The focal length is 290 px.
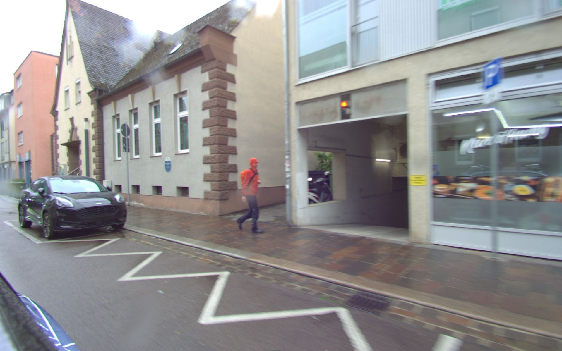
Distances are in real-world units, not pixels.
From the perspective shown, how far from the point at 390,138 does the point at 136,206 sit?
11575 mm

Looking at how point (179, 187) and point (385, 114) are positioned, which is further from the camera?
point (179, 187)

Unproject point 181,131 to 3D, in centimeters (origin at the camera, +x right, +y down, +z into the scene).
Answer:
(-383, -169, 1174)

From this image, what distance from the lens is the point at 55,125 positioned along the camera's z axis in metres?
21.1

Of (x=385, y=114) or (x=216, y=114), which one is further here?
(x=216, y=114)

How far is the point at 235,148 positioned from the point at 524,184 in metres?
7.86

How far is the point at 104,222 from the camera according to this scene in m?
7.50

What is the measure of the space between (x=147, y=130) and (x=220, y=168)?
5.14 metres

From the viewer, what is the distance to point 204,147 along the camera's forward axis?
33.6 feet

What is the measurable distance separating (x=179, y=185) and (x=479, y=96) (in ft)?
32.0

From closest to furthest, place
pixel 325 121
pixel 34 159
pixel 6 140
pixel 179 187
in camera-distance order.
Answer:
1. pixel 325 121
2. pixel 179 187
3. pixel 34 159
4. pixel 6 140

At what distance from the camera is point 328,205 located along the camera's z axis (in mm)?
8661

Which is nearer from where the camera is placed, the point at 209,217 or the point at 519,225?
the point at 519,225

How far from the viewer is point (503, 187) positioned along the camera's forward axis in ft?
15.9

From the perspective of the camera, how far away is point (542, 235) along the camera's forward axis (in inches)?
178

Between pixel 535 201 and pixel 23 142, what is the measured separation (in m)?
37.6

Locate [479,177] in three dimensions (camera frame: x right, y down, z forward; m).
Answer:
(3.53, 0.05, 5.06)

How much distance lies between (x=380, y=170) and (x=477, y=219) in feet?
22.1

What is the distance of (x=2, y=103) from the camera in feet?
123

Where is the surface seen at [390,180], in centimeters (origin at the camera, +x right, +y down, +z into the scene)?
(492, 24, 1258)

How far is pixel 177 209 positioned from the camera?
11.4m

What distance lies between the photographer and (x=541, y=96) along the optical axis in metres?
4.10

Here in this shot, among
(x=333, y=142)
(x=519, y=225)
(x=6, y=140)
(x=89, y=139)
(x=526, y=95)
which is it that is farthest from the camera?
(x=6, y=140)
